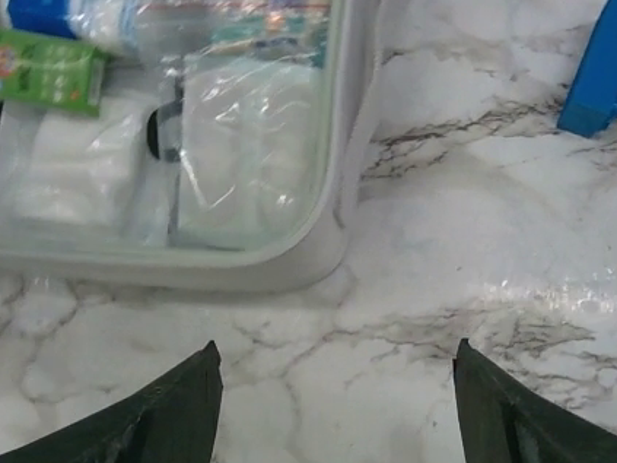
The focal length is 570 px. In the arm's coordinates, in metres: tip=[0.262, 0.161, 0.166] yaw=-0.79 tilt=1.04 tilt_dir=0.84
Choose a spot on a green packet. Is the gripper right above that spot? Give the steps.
Green packet: pixel (32, 67)
Going straight down, the gripper lands at: (381, 375)
Error right in the image ≈ -0.171 m
Error up in the image ≈ 0.157 m
Image right, in the arm's axes = (cos(yaw), sin(yaw)) = (cos(-0.79), sin(-0.79)) = (0.704, -0.710)
Image up, in the arm's axes = (-sin(yaw), cos(yaw)) = (0.710, 0.704)
Move = error right × image right + error up × image up = -0.171 × (0.704, -0.710) + 0.157 × (0.710, 0.704) = (-0.009, 0.232) m
New position = tip + move = (0.262, 0.161) + (-0.009, 0.232) = (0.253, 0.393) m
Length of the move = √((-0.009)² + 0.232²) = 0.232 m
Lined up (within 0.02 m)? 0.232 ≥ 0.02, so no
